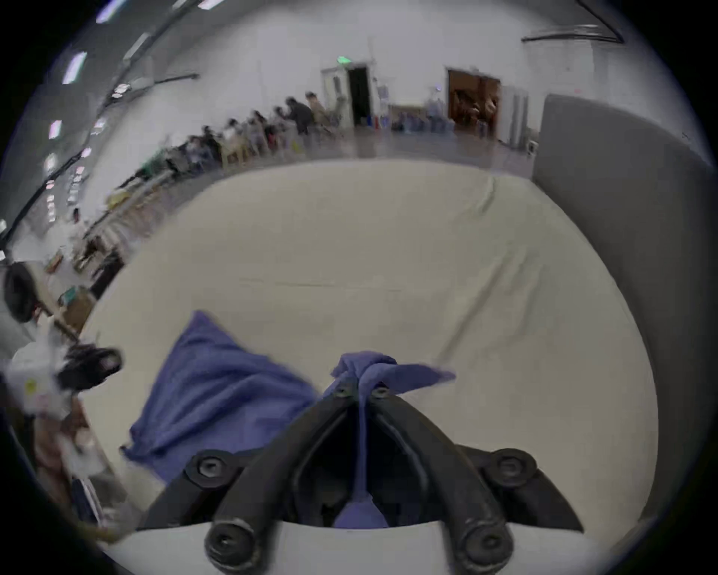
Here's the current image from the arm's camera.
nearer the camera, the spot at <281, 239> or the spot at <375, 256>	the spot at <375, 256>
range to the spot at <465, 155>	3.236 meters
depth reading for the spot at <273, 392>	0.257 meters
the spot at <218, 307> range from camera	0.385 meters
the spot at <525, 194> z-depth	0.674 meters
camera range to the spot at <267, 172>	1.040 meters
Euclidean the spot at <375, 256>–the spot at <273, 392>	0.324 meters
